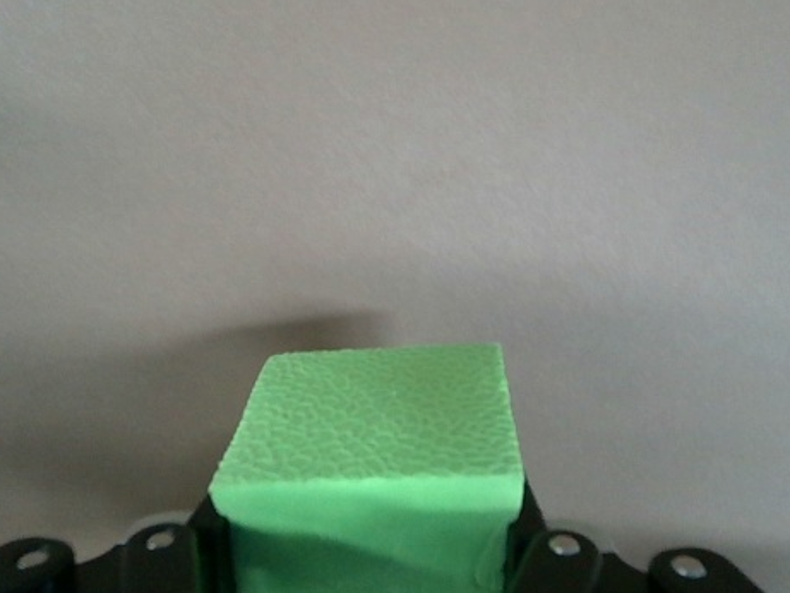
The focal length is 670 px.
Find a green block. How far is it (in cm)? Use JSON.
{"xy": [367, 485], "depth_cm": 11.7}
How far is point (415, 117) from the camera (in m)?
0.212
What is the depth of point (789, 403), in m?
0.272
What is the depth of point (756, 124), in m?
0.251
